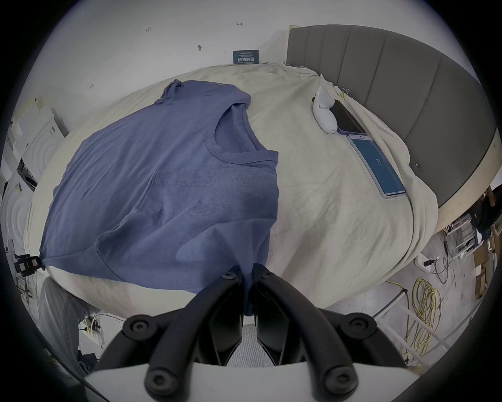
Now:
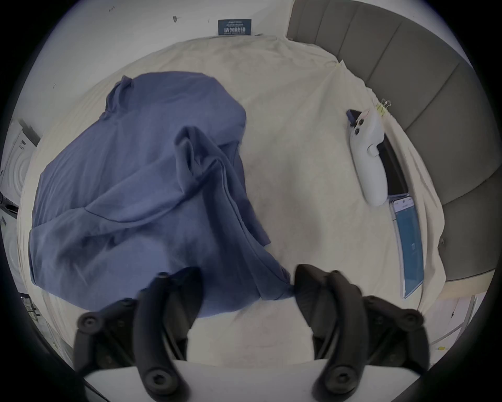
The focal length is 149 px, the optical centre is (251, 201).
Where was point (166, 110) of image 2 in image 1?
[205, 97]
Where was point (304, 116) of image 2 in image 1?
[283, 98]
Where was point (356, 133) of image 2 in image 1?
[314, 102]
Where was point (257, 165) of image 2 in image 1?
[254, 113]
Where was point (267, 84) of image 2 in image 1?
[263, 88]
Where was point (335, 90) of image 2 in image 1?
[308, 88]
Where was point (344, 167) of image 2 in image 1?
[306, 116]
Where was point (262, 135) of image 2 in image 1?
[258, 105]
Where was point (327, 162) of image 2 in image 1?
[294, 114]
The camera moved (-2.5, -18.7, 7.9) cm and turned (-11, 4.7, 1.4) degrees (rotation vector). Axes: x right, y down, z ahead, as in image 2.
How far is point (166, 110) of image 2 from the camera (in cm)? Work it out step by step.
In image 1: (205, 97)
Lens distortion: too large to triangulate
Depth by eye ≈ 16.8 cm
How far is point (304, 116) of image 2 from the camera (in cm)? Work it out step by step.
In image 1: (283, 98)
Lens distortion: too large to triangulate
Depth by eye ≈ 17.1 cm
